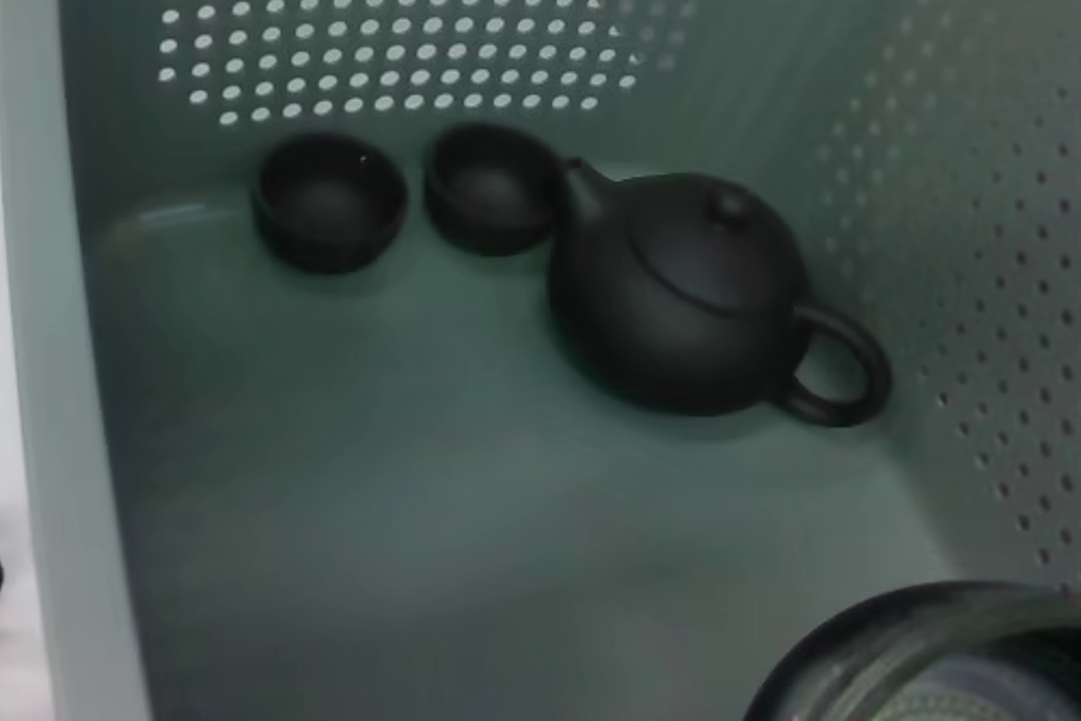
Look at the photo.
The dark teapot less wide than 4 centimeters? Answer yes or no.
no
How far back from the lens is the dark teapot in centimeters? A rough figure will do.
about 38 centimeters
